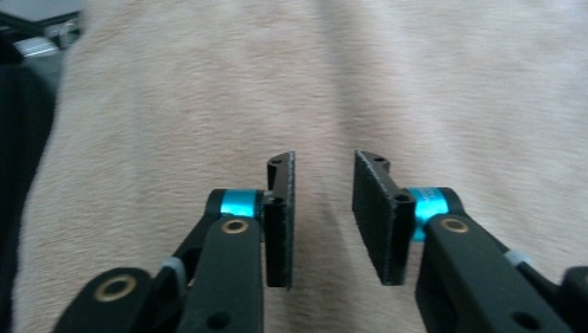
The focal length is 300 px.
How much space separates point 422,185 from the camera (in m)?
0.129

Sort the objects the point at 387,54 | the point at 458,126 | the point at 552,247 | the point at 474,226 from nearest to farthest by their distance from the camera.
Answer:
the point at 474,226
the point at 552,247
the point at 458,126
the point at 387,54

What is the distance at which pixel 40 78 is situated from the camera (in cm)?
26.1

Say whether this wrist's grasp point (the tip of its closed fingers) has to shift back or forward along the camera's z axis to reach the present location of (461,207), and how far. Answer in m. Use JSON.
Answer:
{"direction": "back", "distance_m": 0.035}

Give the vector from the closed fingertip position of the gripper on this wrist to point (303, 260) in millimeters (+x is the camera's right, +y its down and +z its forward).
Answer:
(-5, 30, 10)

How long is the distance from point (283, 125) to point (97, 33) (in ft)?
0.506

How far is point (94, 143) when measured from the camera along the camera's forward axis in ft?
0.530

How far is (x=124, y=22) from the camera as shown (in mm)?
205

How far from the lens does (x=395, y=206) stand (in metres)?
0.073

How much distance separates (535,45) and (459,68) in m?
0.042

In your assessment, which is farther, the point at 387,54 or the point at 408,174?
the point at 387,54

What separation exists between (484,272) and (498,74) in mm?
133

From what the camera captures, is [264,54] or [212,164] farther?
[264,54]

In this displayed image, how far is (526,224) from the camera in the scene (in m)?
0.117

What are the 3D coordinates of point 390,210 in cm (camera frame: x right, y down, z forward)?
(2.4, 1.1, 7.4)

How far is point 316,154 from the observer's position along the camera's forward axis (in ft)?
0.468

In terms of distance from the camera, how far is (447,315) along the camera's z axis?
0.063 m

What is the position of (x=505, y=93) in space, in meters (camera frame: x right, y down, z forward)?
(0.102, -0.035, 0.144)

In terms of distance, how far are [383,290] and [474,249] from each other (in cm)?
6.1

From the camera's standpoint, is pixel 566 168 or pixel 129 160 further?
pixel 129 160

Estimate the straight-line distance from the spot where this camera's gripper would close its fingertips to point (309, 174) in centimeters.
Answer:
2.7

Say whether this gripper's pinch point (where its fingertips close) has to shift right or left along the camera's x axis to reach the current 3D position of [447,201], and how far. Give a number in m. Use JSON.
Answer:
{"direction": "right", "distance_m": 0.031}

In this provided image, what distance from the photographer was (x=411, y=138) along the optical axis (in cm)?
14.0

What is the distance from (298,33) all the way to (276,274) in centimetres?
14.7

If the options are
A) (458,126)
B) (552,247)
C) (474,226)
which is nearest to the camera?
(474,226)

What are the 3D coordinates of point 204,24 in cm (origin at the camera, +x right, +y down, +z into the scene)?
(-5.7, -9.2, 19.4)

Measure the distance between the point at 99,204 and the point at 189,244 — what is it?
10.2 cm
